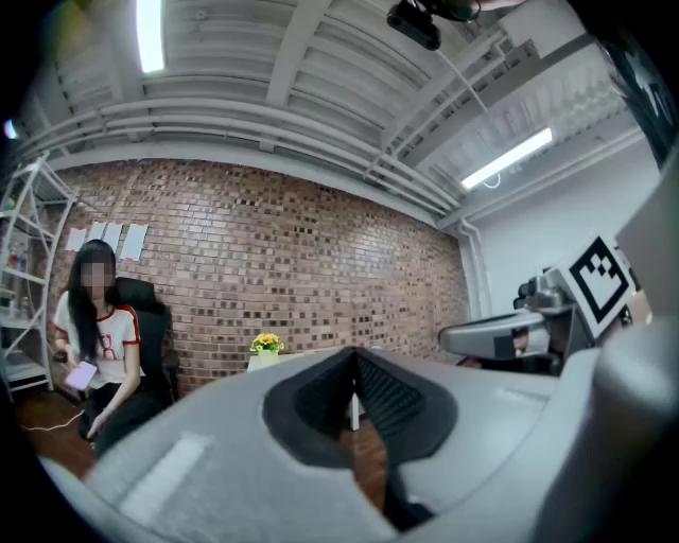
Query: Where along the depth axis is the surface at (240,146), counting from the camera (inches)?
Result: Looks like 45.7 inches.
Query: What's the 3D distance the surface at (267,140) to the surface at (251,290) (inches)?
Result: The distance is about 50.6 inches.
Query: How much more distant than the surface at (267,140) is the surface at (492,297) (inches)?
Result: Roughly 36.2 inches farther from the camera.
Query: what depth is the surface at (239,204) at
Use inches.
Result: Estimated at 42.7 inches.
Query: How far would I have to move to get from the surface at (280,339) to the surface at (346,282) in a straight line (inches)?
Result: About 27.5 inches, straight-line.
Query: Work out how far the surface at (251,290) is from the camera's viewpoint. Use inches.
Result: Looks like 39.8 inches.
